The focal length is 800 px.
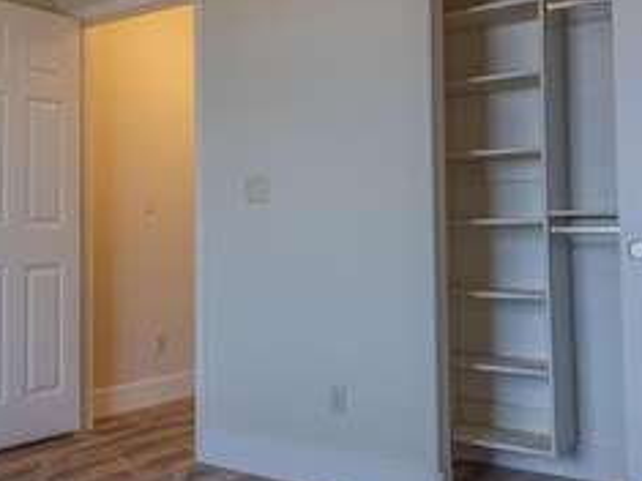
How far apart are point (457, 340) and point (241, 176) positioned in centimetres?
126

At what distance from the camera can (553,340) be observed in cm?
326

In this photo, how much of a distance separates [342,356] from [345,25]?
51.2 inches

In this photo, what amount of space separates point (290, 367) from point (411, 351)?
21.6 inches

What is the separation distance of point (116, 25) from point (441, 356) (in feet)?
9.02

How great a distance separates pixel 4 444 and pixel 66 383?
436mm

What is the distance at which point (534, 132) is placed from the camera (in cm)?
356

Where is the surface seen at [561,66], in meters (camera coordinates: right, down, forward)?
(0.97, -0.73, 3.49)

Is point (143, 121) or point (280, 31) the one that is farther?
point (143, 121)

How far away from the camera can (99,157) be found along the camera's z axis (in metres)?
4.36

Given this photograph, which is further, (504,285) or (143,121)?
(143,121)

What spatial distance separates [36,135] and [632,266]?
8.70 ft

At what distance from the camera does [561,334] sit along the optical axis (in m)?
3.40

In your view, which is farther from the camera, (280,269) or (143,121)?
(143,121)

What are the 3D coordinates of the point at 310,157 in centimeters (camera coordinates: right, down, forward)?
(-6, -34, 325)

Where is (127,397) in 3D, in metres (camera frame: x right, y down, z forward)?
(-1.14, 0.91, 4.50)

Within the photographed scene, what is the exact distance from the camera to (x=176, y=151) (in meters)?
4.82

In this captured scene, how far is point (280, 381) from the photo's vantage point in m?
3.35

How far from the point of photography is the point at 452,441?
3.40 m

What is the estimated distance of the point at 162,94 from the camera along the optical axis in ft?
15.5

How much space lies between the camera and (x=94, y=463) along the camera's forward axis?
349cm
